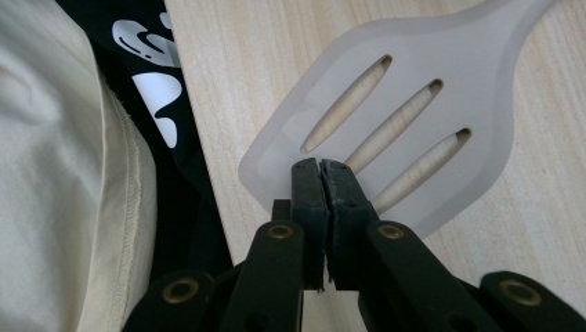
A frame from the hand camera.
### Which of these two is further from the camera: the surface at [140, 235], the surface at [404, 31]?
the surface at [140, 235]

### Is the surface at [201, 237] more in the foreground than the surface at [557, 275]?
nope

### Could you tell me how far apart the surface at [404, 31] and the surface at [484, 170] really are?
61 millimeters

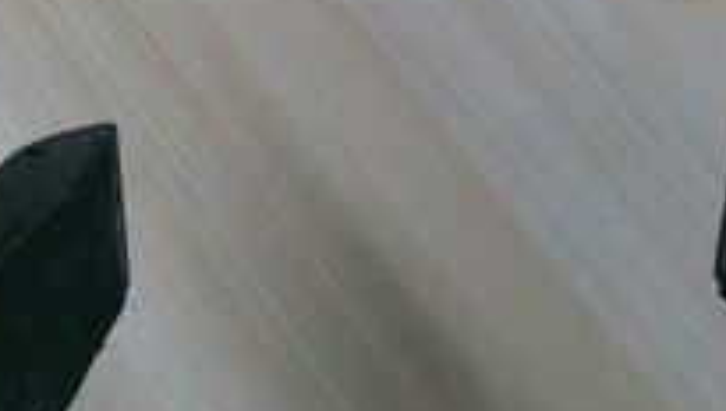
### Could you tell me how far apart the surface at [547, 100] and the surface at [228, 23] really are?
72 millimeters

